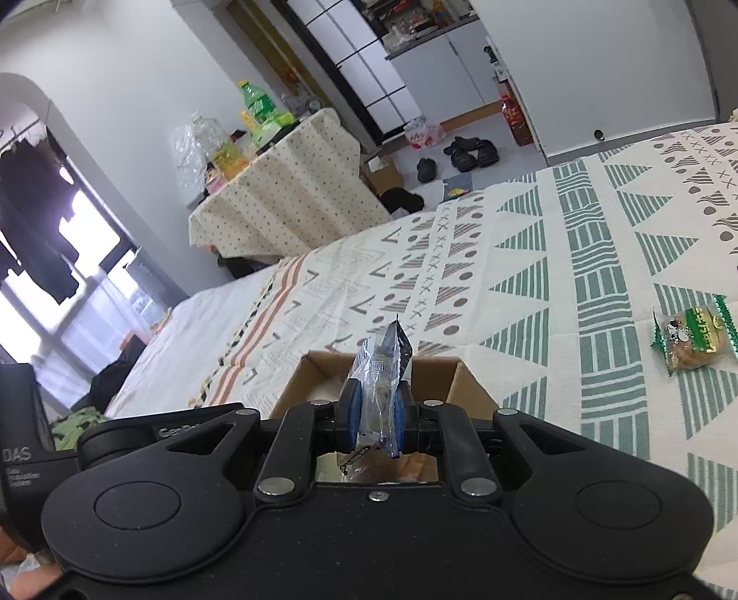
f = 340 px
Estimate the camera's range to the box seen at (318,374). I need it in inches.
I'd say 11.5in.
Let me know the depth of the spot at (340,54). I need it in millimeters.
2528mm or so.
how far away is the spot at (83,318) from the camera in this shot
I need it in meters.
It's roughly 1.884m from the lens.
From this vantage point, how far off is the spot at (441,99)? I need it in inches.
The depth is 87.4in.
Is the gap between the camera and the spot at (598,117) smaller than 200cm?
Yes.
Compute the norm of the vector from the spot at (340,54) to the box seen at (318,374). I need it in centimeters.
The distance is about 324.2cm.
